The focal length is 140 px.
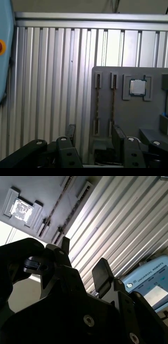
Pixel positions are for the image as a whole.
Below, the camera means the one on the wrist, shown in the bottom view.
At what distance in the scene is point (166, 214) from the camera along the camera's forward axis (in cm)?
33.5

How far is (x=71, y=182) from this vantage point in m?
0.256

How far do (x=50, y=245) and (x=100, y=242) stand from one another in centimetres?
24.0

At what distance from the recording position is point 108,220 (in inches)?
12.68

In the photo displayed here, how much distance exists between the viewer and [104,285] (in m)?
0.130

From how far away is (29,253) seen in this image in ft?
0.300

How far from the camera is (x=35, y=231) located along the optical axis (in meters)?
0.299

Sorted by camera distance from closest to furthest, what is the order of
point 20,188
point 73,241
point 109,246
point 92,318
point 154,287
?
1. point 92,318
2. point 20,188
3. point 73,241
4. point 109,246
5. point 154,287

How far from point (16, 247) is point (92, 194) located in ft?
0.796

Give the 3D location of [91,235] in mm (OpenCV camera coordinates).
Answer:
(18, -59, 336)

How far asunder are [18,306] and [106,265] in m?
0.403

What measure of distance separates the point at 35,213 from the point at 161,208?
0.924ft

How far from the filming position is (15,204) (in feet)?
0.844

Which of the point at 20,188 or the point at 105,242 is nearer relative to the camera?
the point at 20,188

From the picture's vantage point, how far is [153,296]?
44.6 cm

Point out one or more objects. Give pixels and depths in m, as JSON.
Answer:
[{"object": "holder", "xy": [7, 204], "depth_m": 0.257}]

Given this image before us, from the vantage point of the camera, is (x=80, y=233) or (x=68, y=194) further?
(x=80, y=233)

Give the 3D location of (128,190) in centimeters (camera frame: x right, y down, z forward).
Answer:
(9.3, -14.6, 29.1)
